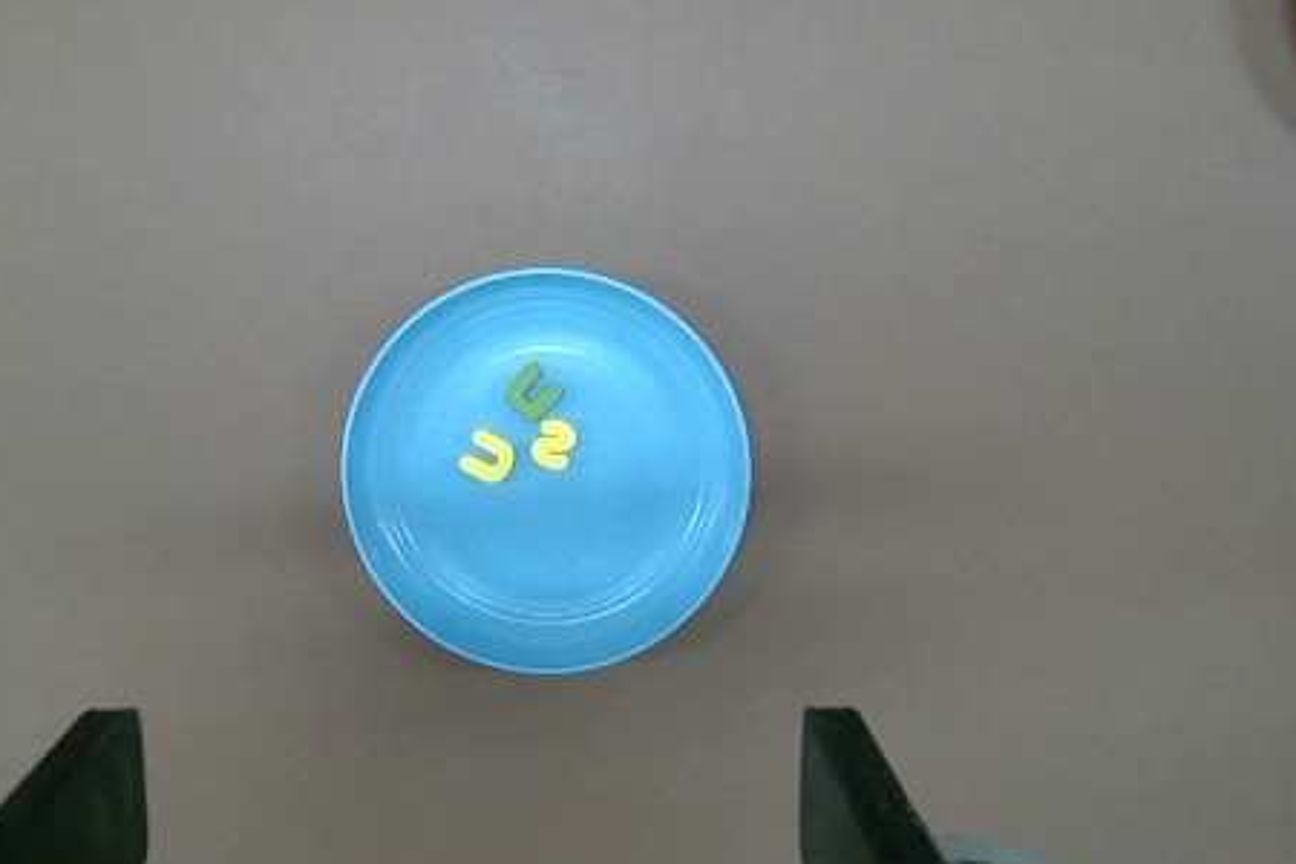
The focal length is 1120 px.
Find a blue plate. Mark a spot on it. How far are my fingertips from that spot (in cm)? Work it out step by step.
Where the fingertips would meet: at (477, 731), depth ≈ 16.4 cm
Blue plate: at (548, 439), depth ≈ 55.4 cm
Forward = object depth − fingertip depth = 55.4 − 16.4 = 39.0 cm
Right of the fingertips ≈ 1.1 cm
Down from the fingertips ≈ 0.2 cm
Distance = √(forward² + right² + down²) = √(39.0² + 1.1² + 0.2²) = 39.0 cm
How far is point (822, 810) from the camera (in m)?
0.139
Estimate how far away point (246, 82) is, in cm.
55.8
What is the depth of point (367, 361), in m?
0.562
